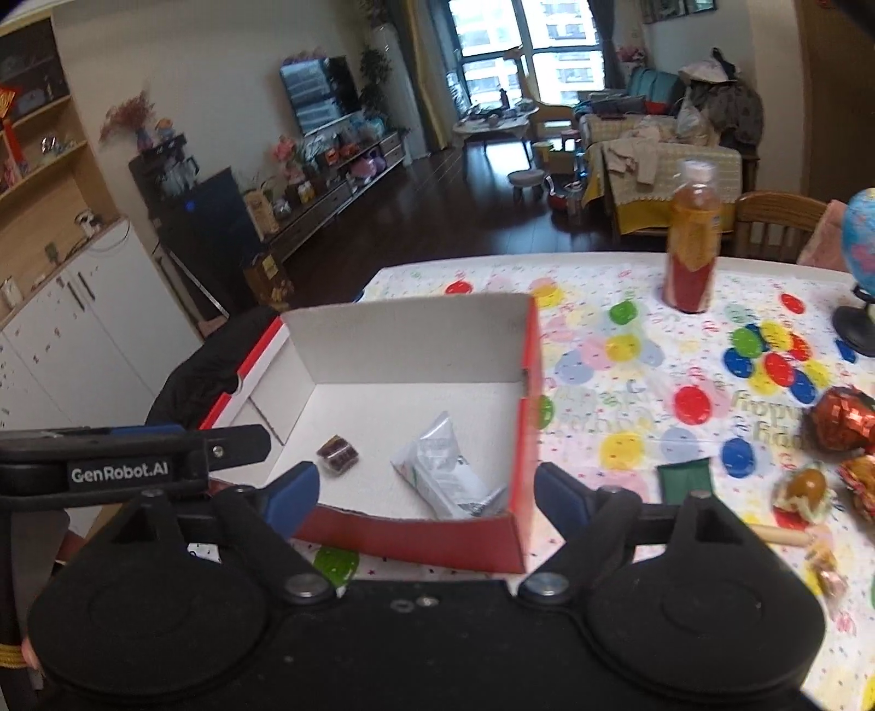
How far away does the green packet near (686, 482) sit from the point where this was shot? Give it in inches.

approximately 11.0 in

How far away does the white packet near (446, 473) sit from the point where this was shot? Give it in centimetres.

approximately 33.8 cm

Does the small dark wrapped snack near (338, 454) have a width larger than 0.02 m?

yep

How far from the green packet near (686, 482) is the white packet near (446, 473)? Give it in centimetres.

approximately 20.6 cm

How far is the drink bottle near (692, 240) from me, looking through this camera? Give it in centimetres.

approximately 37.0 cm

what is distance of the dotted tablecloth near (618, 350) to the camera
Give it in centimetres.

approximately 41.6 cm

